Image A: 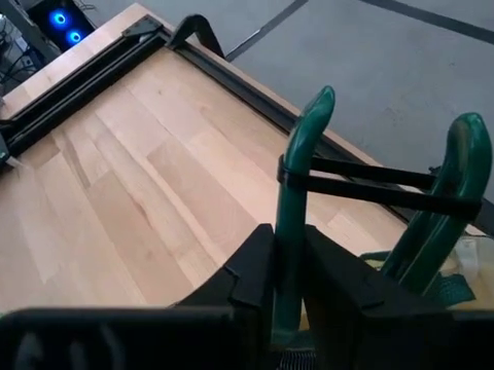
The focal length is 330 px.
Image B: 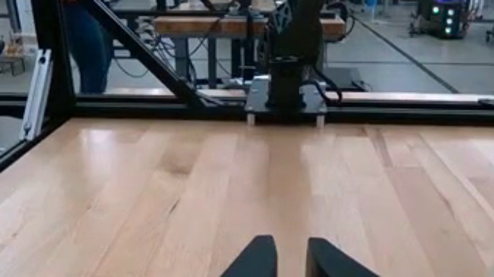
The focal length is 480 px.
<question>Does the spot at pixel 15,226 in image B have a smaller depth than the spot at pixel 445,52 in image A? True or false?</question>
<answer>true</answer>
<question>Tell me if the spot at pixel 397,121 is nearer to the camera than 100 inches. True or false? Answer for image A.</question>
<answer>true</answer>
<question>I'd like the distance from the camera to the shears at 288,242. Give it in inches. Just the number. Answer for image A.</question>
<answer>4</answer>
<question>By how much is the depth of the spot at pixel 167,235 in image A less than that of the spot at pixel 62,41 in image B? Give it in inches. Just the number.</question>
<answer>14</answer>
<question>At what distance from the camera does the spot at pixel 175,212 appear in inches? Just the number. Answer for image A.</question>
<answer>16</answer>
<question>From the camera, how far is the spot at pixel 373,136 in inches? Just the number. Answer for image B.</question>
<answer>28</answer>
